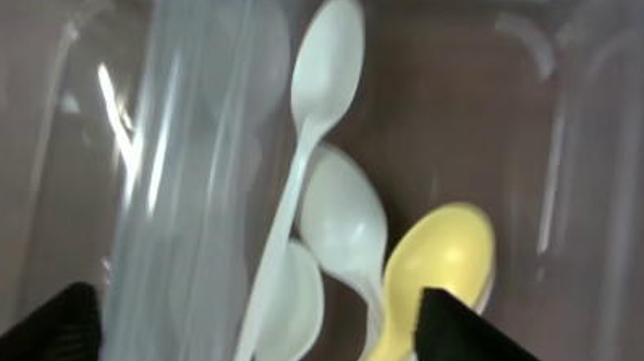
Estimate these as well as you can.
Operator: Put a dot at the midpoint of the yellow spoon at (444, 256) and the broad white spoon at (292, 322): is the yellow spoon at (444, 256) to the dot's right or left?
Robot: right
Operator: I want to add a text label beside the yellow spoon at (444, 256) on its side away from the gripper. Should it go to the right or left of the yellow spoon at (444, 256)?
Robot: right
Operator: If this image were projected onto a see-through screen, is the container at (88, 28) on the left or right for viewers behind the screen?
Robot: right
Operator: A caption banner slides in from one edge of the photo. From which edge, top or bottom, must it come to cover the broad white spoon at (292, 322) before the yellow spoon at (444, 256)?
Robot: bottom
